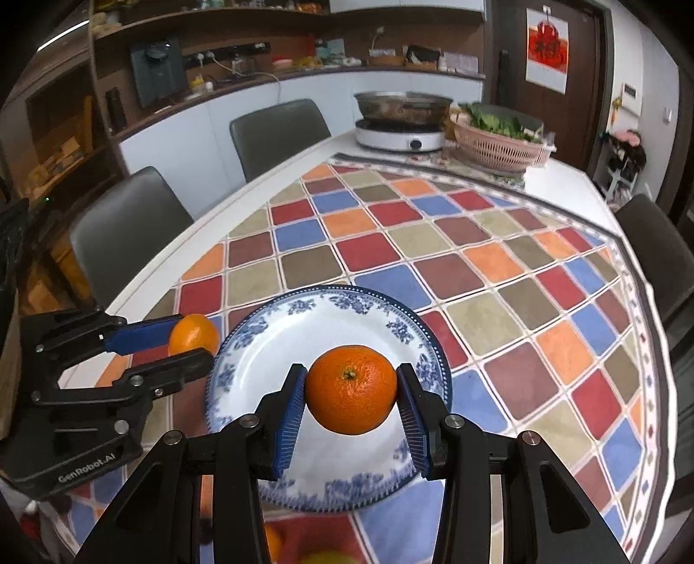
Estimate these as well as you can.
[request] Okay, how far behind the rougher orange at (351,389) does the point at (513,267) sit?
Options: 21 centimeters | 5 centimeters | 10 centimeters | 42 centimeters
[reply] 21 centimeters
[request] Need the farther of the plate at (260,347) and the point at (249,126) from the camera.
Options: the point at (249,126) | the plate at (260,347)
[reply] the point at (249,126)
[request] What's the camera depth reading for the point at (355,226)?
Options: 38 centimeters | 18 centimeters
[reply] 38 centimeters
